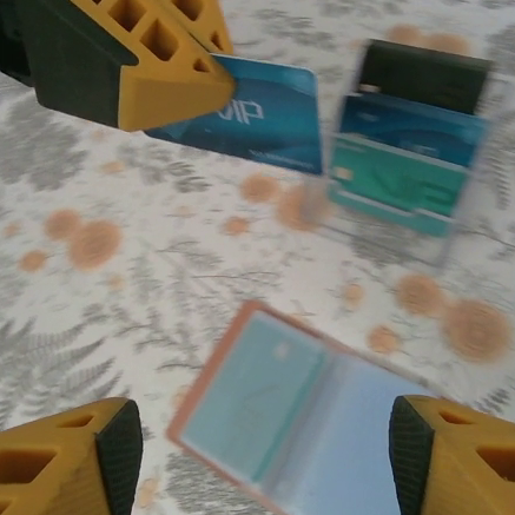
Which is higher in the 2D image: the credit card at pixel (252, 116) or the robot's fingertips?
the credit card at pixel (252, 116)

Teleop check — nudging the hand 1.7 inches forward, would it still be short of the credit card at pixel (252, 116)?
yep

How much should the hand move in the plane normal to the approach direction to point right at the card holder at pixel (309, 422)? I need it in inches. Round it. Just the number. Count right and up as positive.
1, -6

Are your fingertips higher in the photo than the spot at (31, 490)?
yep

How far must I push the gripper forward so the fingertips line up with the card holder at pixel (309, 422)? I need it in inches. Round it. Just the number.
5

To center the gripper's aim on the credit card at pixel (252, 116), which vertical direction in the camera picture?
up

